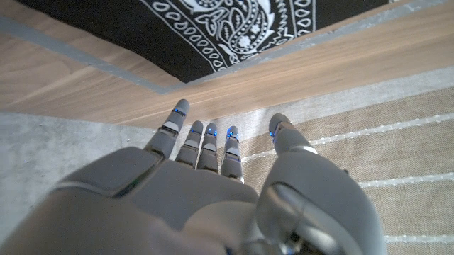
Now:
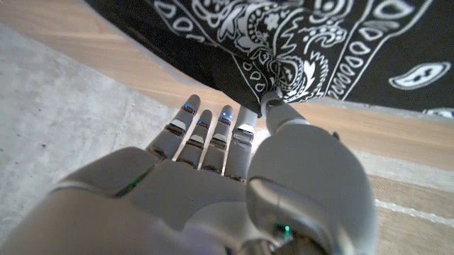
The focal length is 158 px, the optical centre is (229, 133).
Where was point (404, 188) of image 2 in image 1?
[402, 103]
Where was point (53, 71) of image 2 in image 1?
[42, 135]
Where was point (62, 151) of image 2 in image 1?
hidden
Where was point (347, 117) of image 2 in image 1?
[321, 54]
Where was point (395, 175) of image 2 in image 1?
[389, 96]
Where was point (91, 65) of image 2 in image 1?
[75, 116]
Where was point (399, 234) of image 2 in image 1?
[415, 147]
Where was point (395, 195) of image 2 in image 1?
[396, 113]
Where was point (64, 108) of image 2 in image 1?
[65, 165]
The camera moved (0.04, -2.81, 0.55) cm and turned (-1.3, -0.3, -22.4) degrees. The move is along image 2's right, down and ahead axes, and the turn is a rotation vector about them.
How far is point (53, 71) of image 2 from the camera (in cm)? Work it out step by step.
Same point in image 1: (42, 135)
Lens distortion: small, but non-square pixels can throw off triangulation
Depth by eye ≈ 26.4 cm
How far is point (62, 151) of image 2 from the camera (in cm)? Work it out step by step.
Same point in image 1: hidden, so can't triangulate
Depth by eye ≈ 29.1 cm
